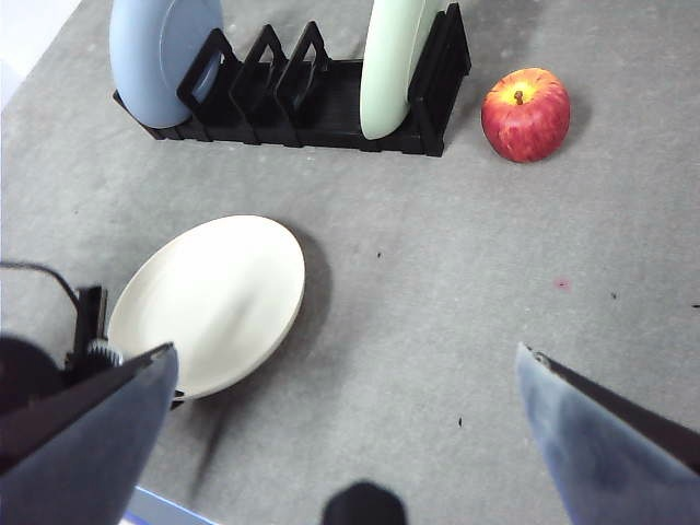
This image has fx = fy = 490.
Input: Is the red apple in the direction the gripper goes when it moves left in the camera image?
Output: no
Input: In a left-to-right mirrored copy of this picture, which half holds the red apple: right or left?
Output: left
